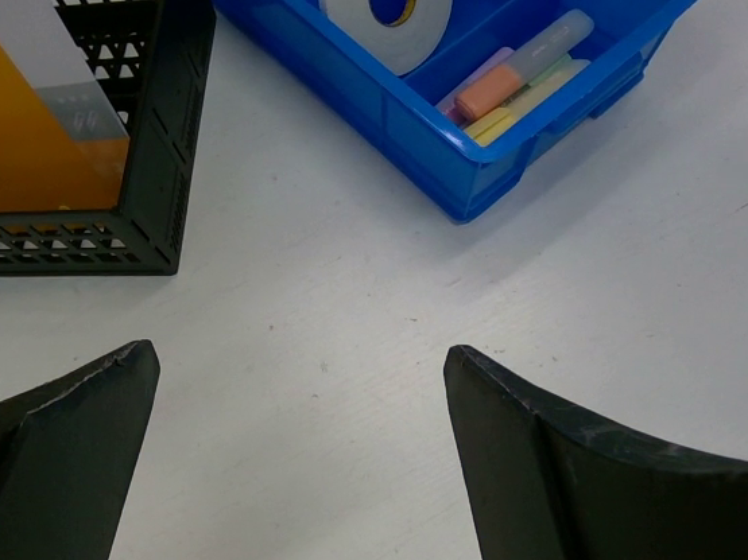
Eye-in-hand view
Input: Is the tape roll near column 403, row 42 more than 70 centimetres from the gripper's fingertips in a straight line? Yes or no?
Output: no
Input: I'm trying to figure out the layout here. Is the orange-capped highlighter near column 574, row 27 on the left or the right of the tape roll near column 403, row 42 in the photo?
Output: right
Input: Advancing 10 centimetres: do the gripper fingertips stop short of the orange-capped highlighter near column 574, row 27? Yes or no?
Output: yes
